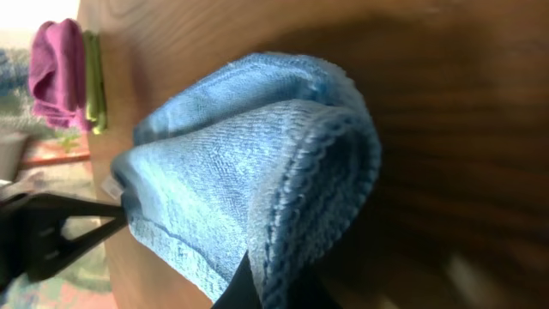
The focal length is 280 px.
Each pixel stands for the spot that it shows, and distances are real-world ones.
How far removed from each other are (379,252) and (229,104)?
0.08 m

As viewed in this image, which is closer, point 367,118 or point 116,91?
point 367,118

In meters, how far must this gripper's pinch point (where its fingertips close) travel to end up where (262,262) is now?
0.03

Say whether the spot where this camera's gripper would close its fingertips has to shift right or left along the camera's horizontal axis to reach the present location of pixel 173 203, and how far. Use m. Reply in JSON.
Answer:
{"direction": "left", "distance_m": 0.063}

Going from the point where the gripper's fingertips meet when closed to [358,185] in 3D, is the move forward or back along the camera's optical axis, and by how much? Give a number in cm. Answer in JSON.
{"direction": "back", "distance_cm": 1.7}

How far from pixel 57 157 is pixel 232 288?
1218 millimetres

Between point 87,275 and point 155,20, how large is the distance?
4.079ft

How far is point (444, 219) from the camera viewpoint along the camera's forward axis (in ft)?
0.21

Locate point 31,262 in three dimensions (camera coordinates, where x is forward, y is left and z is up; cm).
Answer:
(22.9, 20.0, -9.1)

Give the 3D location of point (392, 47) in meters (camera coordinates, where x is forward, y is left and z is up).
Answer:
(0.067, -0.029, 0.026)

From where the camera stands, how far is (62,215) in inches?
9.52

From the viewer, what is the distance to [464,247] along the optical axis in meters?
0.06

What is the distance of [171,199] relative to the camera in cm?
18.2

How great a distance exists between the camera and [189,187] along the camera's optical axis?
151 mm

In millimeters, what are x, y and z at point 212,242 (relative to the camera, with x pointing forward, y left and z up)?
(149, 32, -48)

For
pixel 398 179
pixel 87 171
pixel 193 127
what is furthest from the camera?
pixel 87 171

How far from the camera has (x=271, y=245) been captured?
6.9 cm

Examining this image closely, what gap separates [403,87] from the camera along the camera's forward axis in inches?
2.62

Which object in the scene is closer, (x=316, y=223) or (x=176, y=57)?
(x=316, y=223)

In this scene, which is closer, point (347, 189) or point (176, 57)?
point (347, 189)

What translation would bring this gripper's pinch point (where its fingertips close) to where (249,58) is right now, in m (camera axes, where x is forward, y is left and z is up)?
(0.009, 0.008, 0.070)

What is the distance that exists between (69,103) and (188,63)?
349mm

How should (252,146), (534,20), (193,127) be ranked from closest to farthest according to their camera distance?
(534,20) → (252,146) → (193,127)

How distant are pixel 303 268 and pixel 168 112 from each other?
144mm

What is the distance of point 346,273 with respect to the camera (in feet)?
0.29

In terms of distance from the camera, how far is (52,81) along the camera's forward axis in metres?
0.41

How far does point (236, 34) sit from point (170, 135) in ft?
0.30
